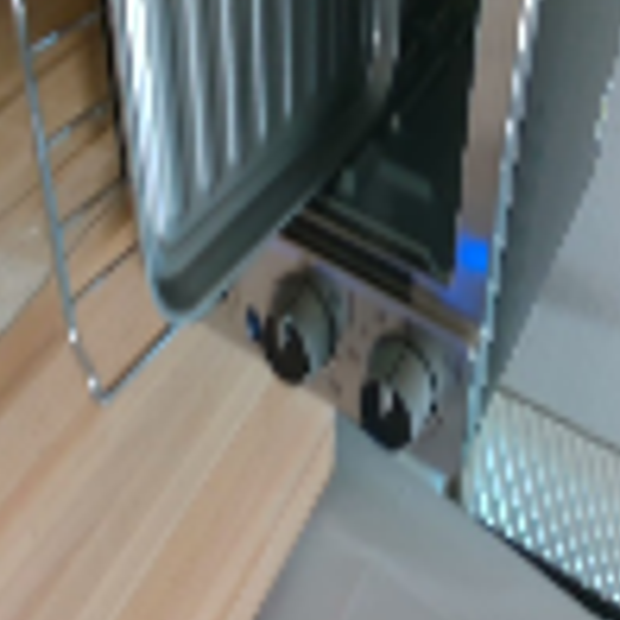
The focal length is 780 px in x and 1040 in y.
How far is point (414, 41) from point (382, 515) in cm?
50.4

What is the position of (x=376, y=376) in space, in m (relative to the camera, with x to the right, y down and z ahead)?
(0.032, 0.024, 0.376)

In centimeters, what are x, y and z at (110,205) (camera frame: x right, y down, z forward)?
(-11.1, -4.4, 44.5)

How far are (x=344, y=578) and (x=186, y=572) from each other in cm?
24.5

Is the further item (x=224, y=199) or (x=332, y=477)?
(x=332, y=477)

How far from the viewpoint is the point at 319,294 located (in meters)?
0.40

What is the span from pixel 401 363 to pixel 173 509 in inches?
10.92

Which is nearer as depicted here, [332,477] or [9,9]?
[9,9]

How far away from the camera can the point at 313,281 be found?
1.316 ft

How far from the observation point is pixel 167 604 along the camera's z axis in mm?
616

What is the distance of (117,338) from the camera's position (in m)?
0.48

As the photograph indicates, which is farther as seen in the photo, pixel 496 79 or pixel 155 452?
pixel 155 452

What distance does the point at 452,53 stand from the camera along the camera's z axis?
1.586 feet

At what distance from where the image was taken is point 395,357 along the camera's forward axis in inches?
14.86

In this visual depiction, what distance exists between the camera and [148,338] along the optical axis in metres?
0.51

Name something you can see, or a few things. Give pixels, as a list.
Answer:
- ribbed metal pan [243,91]

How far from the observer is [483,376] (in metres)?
0.39

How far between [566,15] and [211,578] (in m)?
0.47
